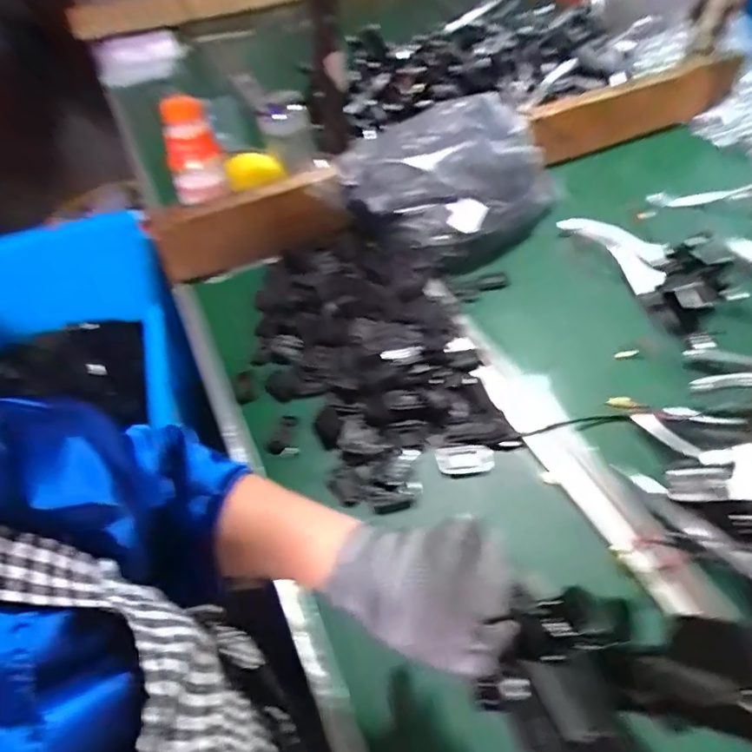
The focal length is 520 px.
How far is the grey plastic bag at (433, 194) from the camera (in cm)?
69.2
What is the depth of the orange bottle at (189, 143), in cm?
67.8
